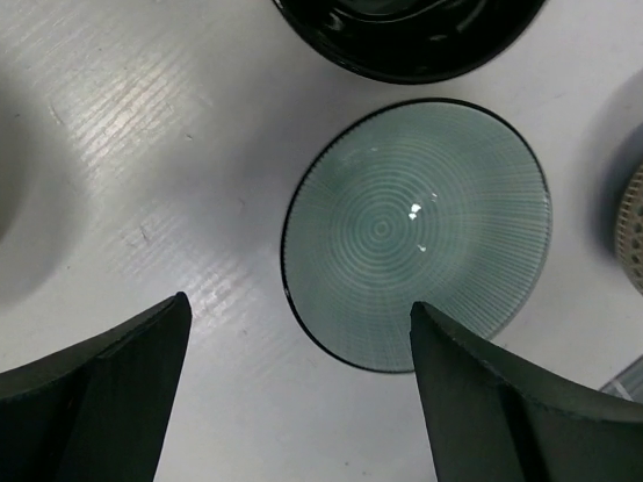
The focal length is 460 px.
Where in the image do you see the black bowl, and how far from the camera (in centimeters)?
(406, 21), 18.7 centimeters

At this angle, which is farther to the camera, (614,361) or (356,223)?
(614,361)

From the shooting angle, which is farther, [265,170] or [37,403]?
[265,170]

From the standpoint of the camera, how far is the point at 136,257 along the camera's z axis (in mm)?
212

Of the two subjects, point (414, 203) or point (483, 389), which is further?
point (414, 203)

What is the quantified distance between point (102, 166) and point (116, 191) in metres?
0.012

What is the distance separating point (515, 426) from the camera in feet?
0.232

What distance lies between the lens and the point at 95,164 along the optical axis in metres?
0.196

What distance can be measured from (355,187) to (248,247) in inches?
2.42

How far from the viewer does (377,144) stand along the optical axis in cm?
18.0

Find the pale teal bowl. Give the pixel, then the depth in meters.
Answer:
(418, 236), 0.216 meters

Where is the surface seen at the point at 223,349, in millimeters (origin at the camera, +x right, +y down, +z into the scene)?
(-51, 56, 235)

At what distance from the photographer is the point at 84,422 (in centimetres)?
8.3

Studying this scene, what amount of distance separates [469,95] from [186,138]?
13.6 centimetres

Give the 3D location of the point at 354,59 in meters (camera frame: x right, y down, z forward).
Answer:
(0.011, -0.059, 0.150)

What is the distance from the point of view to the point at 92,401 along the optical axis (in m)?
0.086

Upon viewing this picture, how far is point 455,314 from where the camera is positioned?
0.680 feet

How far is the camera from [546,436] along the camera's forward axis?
6.2cm
